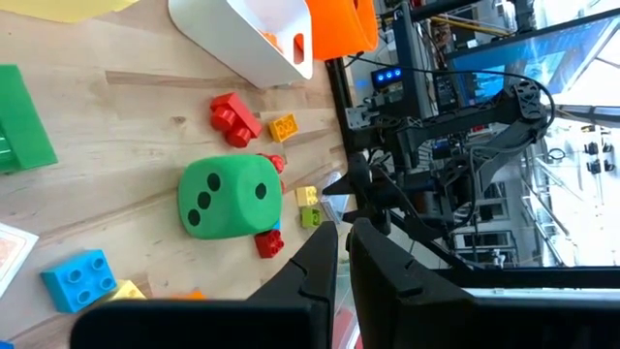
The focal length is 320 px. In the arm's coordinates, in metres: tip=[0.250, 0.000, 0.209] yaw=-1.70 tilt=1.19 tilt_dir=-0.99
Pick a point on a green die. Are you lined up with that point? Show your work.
Green die: at (229, 185)
Spot straight below the gripper: (36, 253)
Gap right in the picture ≈ 0.105 m
Gap up in the picture ≈ 0.064 m
Picture right, in the arm's axes = (cos(yaw), sin(yaw)) = (cos(-1.70), sin(-1.70)) = (-0.129, -0.992)
Picture up, in the arm's axes = (-sin(yaw), cos(yaw)) = (0.992, -0.129)
Move = gap right × picture right + gap up × picture up = 0.105 × (-0.129, -0.992) + 0.064 × (0.992, -0.129) = (0.050, -0.112) m
New position = tip + move = (0.250, 0.000) + (0.050, -0.112) = (0.300, -0.112) m
Length of the move = √(0.050² + (-0.112)²) = 0.123 m
Lined up (within 0.02 m)? 0.123 ≥ 0.02, so no
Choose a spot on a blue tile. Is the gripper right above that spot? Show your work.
Blue tile: at (78, 280)
Spot straight below the gripper: (36, 253)
Gap right in the picture ≈ 0.020 m
Gap up in the picture ≈ -0.019 m
Picture right, in the arm's axes = (cos(yaw), sin(yaw)) = (cos(-1.70), sin(-1.70)) = (-0.129, -0.992)
Picture up, in the arm's axes = (-sin(yaw), cos(yaw)) = (0.992, -0.129)
Move = gap right × picture right + gap up × picture up = 0.020 × (-0.129, -0.992) + (-0.019) × (0.992, -0.129) = (-0.021, -0.017) m
New position = tip + move = (0.250, 0.000) + (-0.021, -0.017) = (0.229, -0.017) m
Length of the move = √((-0.021)² + (-0.017)²) = 0.027 m
Lined up (within 0.02 m)? 0.027 ≥ 0.02, so no
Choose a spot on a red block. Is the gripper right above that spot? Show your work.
Red block: at (233, 120)
Spot straight below the gripper: (36, 253)
Gap right in the picture ≈ 0.152 m
Gap up in the picture ≈ 0.163 m
Picture right, in the arm's axes = (cos(yaw), sin(yaw)) = (cos(-1.70), sin(-1.70)) = (-0.129, -0.992)
Picture up, in the arm's axes = (-sin(yaw), cos(yaw)) = (0.992, -0.129)
Move = gap right × picture right + gap up × picture up = 0.152 × (-0.129, -0.992) + 0.163 × (0.992, -0.129) = (0.142, -0.172) m
New position = tip + move = (0.250, 0.000) + (0.142, -0.172) = (0.392, -0.172) m
Length of the move = √(0.142² + (-0.172)²) = 0.223 m
Lined up (within 0.02 m)? 0.223 ≥ 0.02, so no
